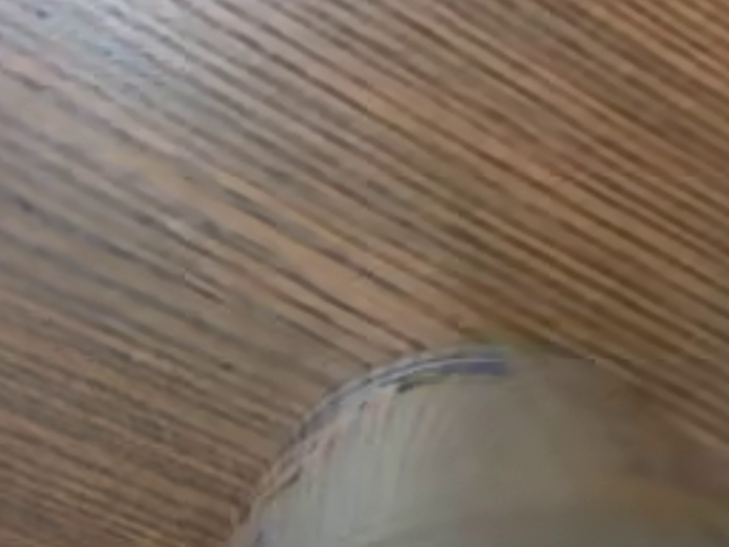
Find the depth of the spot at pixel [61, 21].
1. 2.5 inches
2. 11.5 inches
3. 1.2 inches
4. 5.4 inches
4
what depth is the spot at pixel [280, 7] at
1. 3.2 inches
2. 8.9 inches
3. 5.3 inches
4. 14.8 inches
3
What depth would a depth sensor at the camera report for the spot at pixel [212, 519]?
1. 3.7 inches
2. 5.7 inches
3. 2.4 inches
2
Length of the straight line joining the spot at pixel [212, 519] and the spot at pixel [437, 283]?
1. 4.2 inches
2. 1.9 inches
2
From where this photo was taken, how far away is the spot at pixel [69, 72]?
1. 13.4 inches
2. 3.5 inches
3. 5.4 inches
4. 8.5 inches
3
